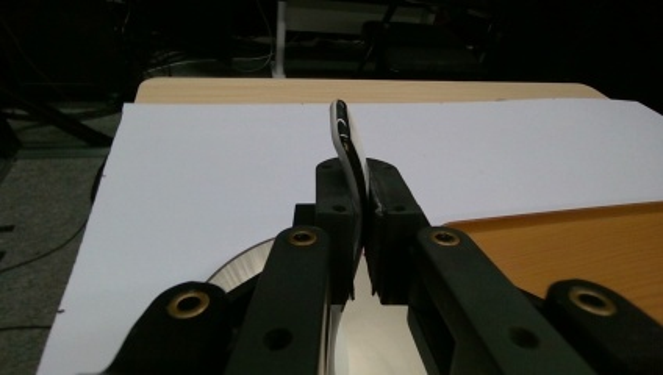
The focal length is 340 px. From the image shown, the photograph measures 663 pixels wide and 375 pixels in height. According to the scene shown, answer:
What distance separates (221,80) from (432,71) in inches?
33.39

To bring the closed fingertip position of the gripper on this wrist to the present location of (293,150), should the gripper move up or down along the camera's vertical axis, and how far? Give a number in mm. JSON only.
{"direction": "up", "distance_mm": 40}

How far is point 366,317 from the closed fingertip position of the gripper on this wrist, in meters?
0.136

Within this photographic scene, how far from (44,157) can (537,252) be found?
1475 mm

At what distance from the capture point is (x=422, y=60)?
112.1 cm

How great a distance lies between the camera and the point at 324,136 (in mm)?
376

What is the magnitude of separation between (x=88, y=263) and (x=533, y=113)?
0.544 metres

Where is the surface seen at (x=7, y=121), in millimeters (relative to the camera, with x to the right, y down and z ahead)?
(-1103, -227, 1147)

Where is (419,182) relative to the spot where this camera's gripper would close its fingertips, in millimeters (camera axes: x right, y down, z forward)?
(78, -8, 228)

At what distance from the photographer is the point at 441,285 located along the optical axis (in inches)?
2.49

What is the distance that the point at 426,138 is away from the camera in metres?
0.396

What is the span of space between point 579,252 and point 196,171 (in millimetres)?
356

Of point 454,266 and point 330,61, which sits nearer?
point 454,266

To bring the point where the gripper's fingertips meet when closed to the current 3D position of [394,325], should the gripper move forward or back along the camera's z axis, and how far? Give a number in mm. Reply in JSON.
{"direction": "forward", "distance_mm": 105}

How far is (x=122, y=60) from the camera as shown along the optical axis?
4.422 feet

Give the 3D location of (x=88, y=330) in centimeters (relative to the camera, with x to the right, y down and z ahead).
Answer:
(-15.0, 8.8, 20.7)

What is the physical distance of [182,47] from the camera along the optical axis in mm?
1765

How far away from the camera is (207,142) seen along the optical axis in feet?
1.134

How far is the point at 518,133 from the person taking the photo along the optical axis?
0.432m

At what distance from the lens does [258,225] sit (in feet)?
0.925

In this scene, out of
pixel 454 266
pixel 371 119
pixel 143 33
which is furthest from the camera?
pixel 143 33

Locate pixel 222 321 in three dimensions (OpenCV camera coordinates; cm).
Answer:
(-1.9, 2.3, 5.8)

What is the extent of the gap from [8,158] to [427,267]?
1.530m

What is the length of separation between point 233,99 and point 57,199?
37.98 inches

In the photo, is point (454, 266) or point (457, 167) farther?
point (457, 167)

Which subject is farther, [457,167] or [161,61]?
[161,61]

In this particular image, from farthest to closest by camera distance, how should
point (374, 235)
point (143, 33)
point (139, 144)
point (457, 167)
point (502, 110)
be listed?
point (143, 33) > point (502, 110) > point (457, 167) > point (139, 144) > point (374, 235)
